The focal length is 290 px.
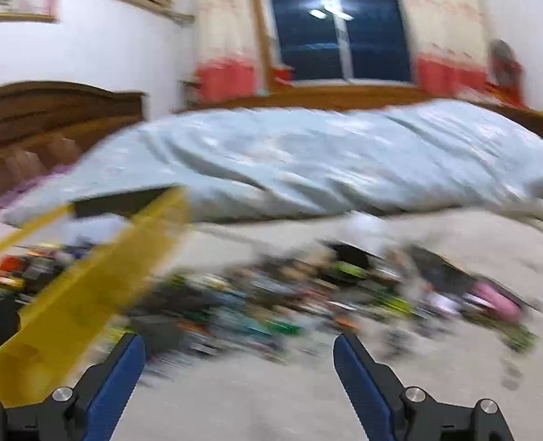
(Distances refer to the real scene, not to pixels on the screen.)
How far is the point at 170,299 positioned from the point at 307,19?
9.703 ft

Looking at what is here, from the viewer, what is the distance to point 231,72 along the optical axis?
223.0 centimetres

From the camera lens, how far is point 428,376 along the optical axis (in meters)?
0.177

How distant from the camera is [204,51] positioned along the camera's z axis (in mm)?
2244

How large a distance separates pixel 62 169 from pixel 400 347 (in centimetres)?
137.6

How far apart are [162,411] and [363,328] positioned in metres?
0.189

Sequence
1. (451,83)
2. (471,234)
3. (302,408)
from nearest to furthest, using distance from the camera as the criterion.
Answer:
(302,408) < (471,234) < (451,83)

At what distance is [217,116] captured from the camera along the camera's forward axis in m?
0.865

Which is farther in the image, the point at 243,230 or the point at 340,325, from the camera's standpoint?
the point at 243,230

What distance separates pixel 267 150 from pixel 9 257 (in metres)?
0.550

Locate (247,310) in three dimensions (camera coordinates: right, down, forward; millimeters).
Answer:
(-23, 89, 272)

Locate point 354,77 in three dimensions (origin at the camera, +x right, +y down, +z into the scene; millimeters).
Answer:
(826, -1391, 2439)

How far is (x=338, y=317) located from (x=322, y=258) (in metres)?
0.092

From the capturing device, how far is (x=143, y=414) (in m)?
0.163

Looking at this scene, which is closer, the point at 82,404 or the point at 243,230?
the point at 82,404

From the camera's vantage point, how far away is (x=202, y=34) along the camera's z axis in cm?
219.9

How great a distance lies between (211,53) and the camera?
7.281 ft

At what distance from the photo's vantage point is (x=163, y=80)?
2.158 meters

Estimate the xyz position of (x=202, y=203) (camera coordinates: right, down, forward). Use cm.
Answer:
(-13.2, -3.4, 54.1)

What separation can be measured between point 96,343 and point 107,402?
0.221 metres

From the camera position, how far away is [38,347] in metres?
0.150

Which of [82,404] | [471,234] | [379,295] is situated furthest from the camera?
[471,234]

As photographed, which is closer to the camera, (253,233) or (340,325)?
(340,325)
